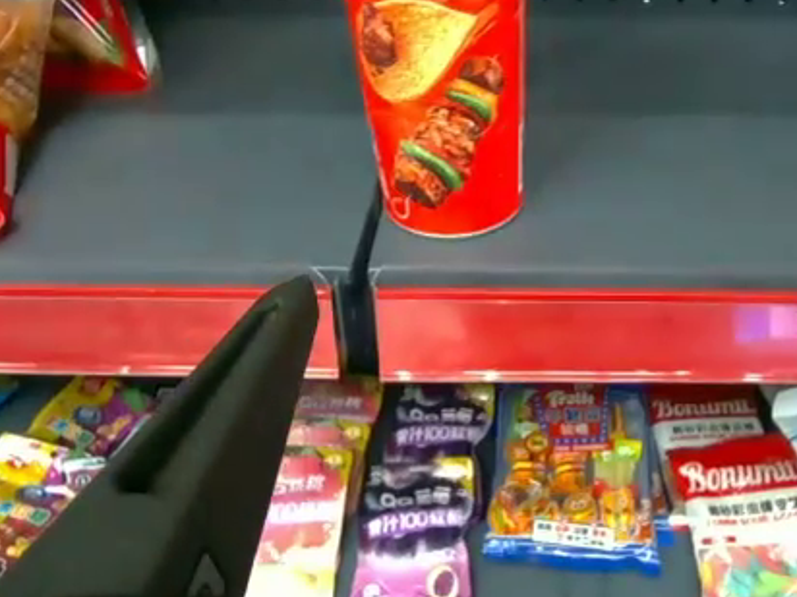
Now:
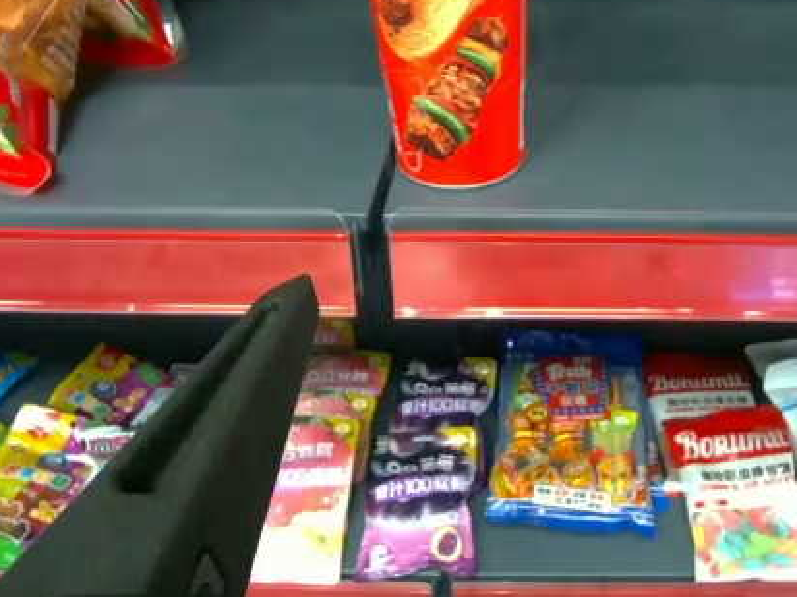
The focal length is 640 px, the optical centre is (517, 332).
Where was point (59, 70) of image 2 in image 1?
[18, 102]
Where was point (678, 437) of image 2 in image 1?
[683, 469]
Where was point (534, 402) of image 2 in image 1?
[534, 432]
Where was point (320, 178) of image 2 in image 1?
[299, 225]
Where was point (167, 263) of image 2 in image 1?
[130, 322]
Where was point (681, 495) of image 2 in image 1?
[688, 530]
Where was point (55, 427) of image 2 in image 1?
[35, 458]
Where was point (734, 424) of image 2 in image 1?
[741, 454]
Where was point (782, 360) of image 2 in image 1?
[791, 388]
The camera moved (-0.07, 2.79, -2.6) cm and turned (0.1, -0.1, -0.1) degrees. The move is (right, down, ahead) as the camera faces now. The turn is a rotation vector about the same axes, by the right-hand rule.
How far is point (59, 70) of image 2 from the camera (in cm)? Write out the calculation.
In image 1: (18, 102)
Lens distortion: small
Without the rotation = (18, 102) rotated by (-0.1, 0.1, 0.1) degrees = (21, 103)
Parallax in x = 21 - 59 = -38 px
Pixels from centre = 21 - 517 = -496 px
Depth = (focal length × move right - pixels from centre × move ahead) / parallax = (640 × (-0.07) - (-496) × (-2.6)) / (-38) = (-44.8 - 1289.6) / (-38) = -1334.4 / (-38) = 35.1 cm
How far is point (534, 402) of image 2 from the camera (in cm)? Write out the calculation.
In image 1: (534, 432)
Lens distortion: small
Without the rotation = (534, 432) rotated by (-0.1, 0.1, 0.1) degrees = (535, 433)
Parallax in y = 433 - 402 = 31 px
Pixels from centre = 433 - 332 = 101 px
Depth = (focal length × move down - pixels from centre × move ahead) / parallax = (640 × 2.79 - 101 × (-2.6)) / 31 = (1785.6 - (-262.6)) / 31 = 2048.2 / 31 = 66.1 cm
